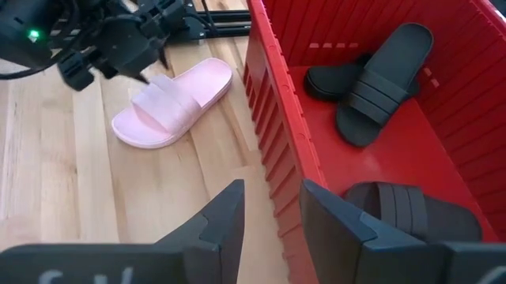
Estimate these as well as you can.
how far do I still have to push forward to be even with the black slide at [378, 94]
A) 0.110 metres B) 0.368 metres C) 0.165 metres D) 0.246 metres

B)

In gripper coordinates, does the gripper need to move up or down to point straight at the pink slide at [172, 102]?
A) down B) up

A)

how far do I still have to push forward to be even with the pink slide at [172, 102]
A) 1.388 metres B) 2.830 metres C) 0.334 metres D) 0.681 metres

C)

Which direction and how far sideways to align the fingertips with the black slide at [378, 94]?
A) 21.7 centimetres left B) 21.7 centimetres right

B)

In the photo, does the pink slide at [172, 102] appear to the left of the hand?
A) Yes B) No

A)

